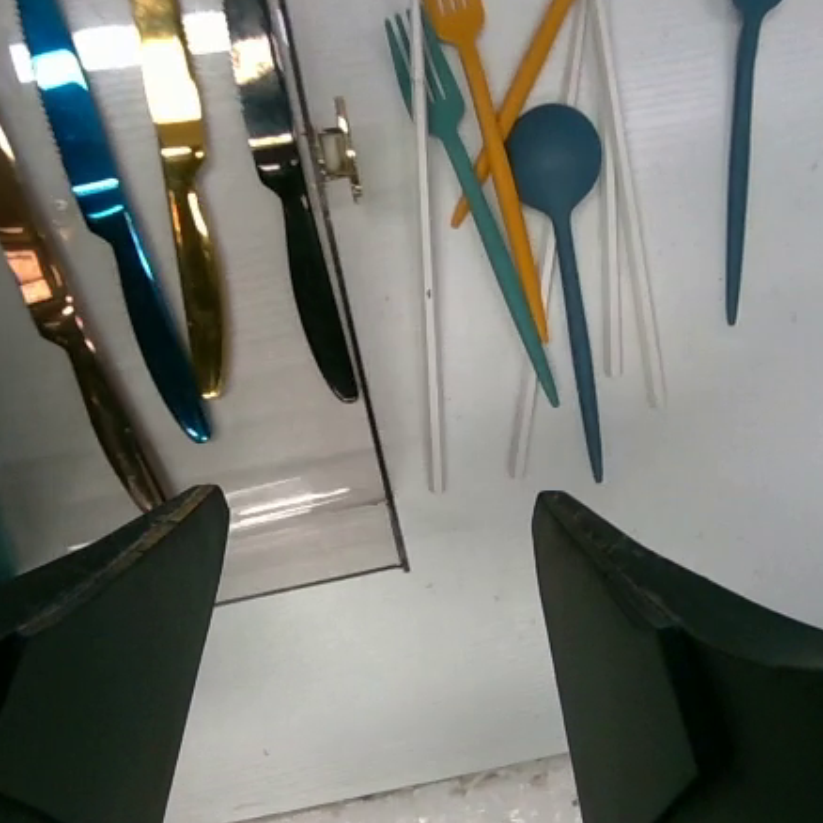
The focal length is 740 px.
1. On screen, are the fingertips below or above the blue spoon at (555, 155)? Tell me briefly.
The fingertips appear below the blue spoon at (555, 155) in the picture.
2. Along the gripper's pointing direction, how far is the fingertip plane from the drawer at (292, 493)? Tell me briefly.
Estimated 11.5 centimetres.
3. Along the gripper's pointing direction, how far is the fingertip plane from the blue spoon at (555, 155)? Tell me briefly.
Estimated 19.8 centimetres.
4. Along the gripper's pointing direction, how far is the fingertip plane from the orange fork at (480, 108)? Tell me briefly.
Estimated 21.0 centimetres.
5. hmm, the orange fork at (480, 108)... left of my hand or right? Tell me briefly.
Right for the orange fork at (480, 108).
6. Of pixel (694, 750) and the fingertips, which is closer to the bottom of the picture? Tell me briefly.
Pixel (694, 750) is nearer the bottom of the picture than the fingertips.
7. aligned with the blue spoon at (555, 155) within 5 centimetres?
nope
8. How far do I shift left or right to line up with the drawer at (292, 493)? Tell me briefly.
Probably 5.0 centimetres to the left.
